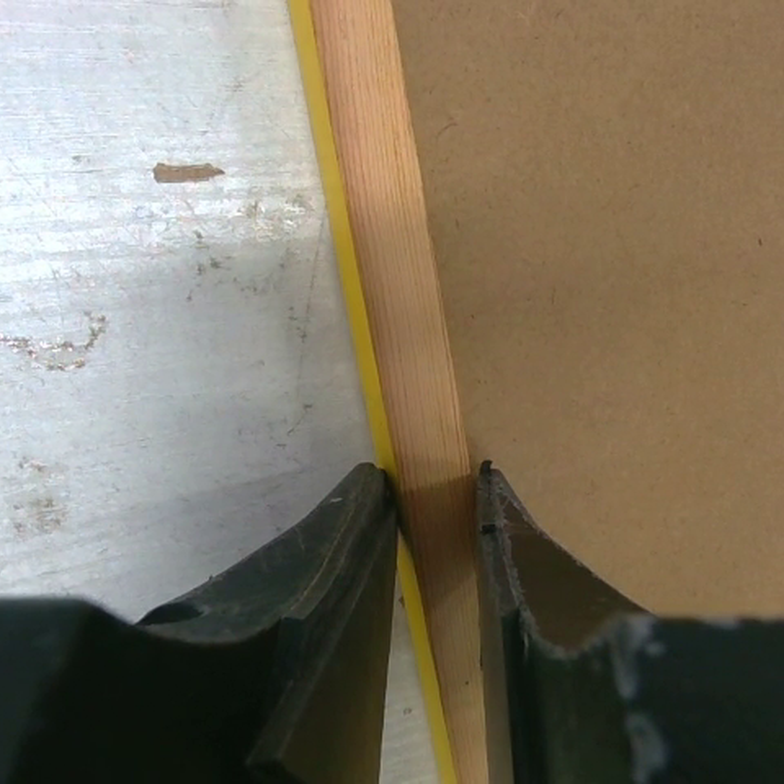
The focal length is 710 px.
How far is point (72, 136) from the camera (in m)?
0.13
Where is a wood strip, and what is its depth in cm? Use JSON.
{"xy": [356, 40], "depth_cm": 12.8}
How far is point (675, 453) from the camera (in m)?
0.17
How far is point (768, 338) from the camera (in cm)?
17.7
